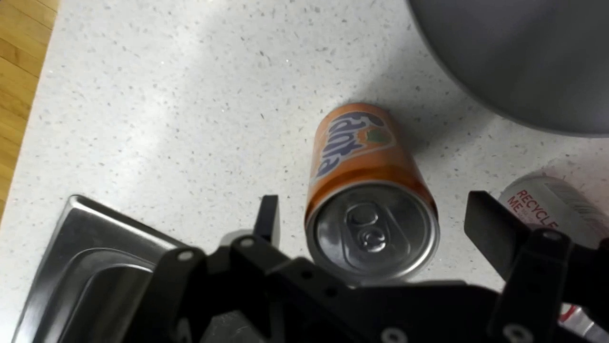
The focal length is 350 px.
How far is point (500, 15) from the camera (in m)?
0.19
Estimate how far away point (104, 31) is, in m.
0.21
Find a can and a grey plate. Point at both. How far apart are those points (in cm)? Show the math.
Can: pixel (371, 213), depth ≈ 13.7 cm
Grey plate: pixel (521, 49), depth ≈ 19.7 cm
Difference in the image plane ≈ 12.8 cm
Depth difference = 19.7 - 13.7 = 6.0 cm
Distance = sqrt(difference in the image plane^2 + depth difference^2) = sqrt(12.8^2 + 6.0^2) = 14.1 cm
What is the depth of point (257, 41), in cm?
20.9
